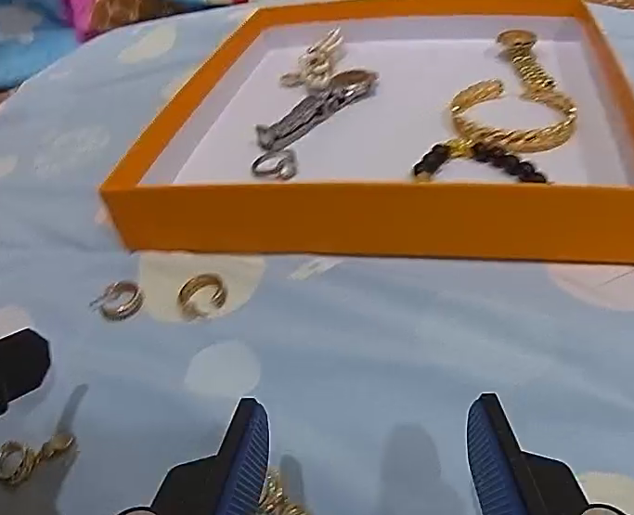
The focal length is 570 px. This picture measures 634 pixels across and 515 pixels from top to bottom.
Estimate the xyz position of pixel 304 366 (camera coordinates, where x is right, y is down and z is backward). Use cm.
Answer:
(-0.4, 3.3, -17.2)

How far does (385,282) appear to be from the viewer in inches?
7.54

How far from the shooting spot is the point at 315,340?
179 millimetres

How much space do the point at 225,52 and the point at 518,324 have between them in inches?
8.99

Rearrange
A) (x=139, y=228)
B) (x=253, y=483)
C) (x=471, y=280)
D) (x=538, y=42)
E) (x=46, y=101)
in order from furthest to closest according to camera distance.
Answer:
(x=46, y=101)
(x=538, y=42)
(x=139, y=228)
(x=471, y=280)
(x=253, y=483)

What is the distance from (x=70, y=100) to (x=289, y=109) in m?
0.185

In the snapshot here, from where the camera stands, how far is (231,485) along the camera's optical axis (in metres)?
0.090

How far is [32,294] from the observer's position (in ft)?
0.733

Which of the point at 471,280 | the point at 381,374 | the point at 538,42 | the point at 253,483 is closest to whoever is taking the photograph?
the point at 253,483

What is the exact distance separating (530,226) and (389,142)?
0.098 m

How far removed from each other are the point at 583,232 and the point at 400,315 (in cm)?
6.6

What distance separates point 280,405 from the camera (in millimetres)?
163

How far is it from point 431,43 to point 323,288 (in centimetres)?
21.0

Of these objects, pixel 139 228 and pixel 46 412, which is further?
pixel 139 228

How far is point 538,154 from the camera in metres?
0.233

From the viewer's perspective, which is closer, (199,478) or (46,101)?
(199,478)

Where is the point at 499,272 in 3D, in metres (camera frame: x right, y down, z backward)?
(0.061, 0.005, -0.186)

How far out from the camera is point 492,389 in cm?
15.3

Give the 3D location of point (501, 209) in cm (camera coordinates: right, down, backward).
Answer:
(5.8, -1.6, -17.5)

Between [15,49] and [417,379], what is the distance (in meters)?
0.648

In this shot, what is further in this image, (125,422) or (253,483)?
(125,422)

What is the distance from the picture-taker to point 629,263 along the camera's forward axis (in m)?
0.178

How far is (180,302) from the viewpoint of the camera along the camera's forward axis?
0.204m
